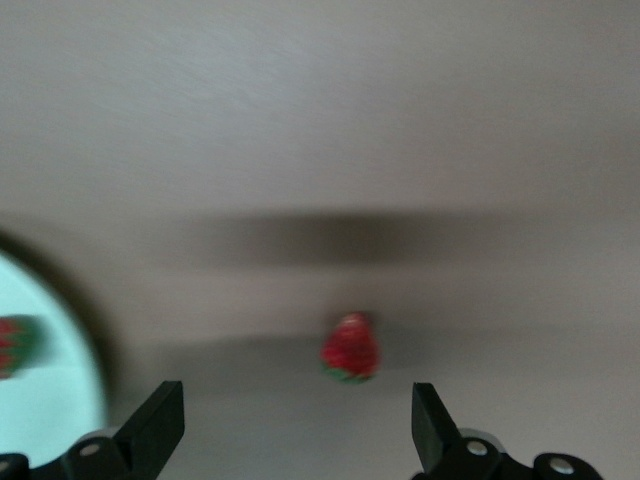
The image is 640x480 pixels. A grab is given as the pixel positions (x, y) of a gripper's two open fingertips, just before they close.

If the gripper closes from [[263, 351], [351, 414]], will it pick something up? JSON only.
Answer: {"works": false, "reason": "misses"}

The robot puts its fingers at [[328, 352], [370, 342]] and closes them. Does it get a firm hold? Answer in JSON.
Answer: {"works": false, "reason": "too_narrow"}

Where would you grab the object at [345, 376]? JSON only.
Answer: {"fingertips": [[305, 359], [392, 335]]}

